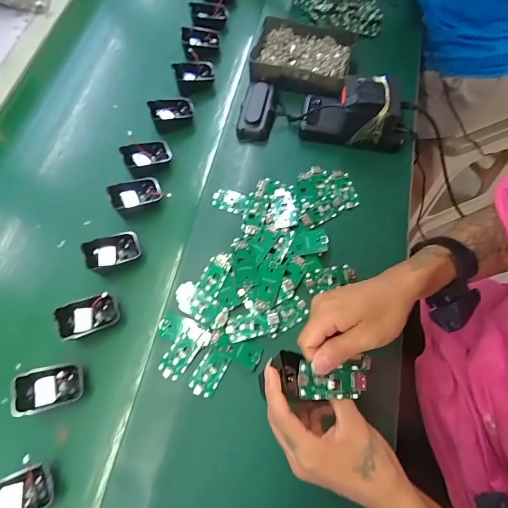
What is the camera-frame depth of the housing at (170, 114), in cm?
56.1
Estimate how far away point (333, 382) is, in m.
0.32
